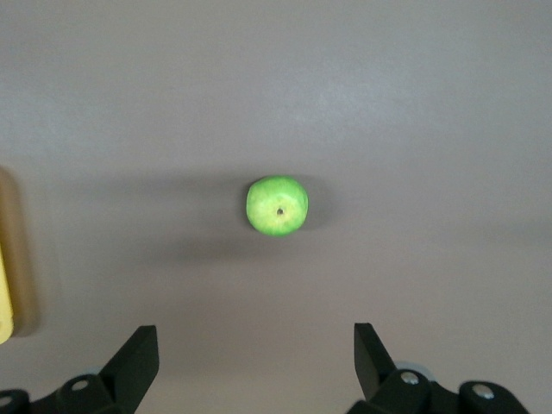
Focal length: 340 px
Query: how far ahead of the gripper tips is the green apple located at (x=277, y=207) along its axis
A rough figure will do. Tell me briefly.
Result: 9 inches more.
Query: If you want to line up with the green apple located at (x=277, y=207), is it a left or a right move? Tell me briefly.
Result: The green apple located at (x=277, y=207)? right.
